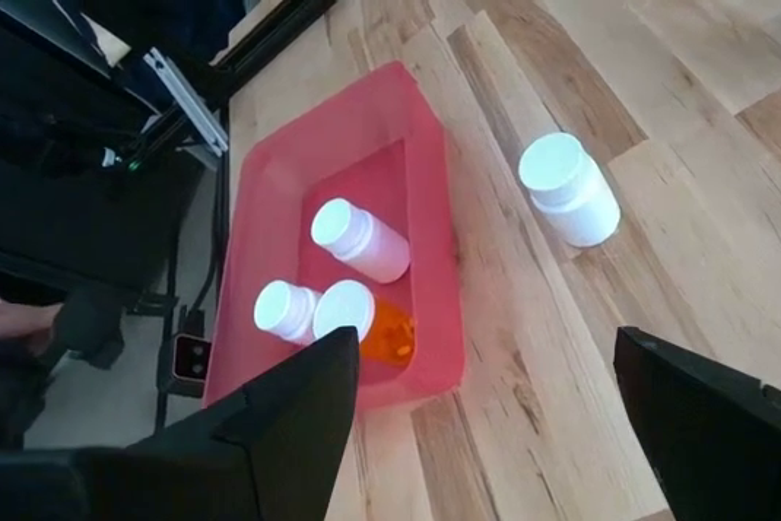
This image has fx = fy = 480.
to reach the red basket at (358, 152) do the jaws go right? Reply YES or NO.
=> NO.
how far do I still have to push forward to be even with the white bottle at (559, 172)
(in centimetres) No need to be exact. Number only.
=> 15
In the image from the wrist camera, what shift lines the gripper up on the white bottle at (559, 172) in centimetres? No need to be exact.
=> 5 to the right; 1 up
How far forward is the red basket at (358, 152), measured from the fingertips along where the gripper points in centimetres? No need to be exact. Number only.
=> 36
